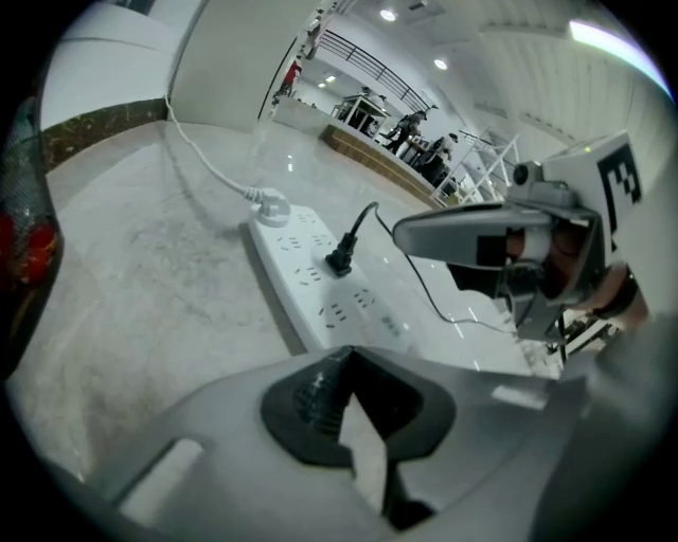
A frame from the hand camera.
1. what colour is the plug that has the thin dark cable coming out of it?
black
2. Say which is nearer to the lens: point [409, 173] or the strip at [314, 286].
the strip at [314, 286]
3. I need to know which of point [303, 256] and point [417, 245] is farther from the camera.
point [303, 256]
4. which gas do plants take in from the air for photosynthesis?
carbon dioxide
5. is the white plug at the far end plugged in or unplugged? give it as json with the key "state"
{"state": "plugged in"}
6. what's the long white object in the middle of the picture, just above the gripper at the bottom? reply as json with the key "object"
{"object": "power strip"}
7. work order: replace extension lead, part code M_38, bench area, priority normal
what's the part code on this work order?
M_38
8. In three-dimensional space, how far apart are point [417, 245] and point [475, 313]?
43.2 centimeters
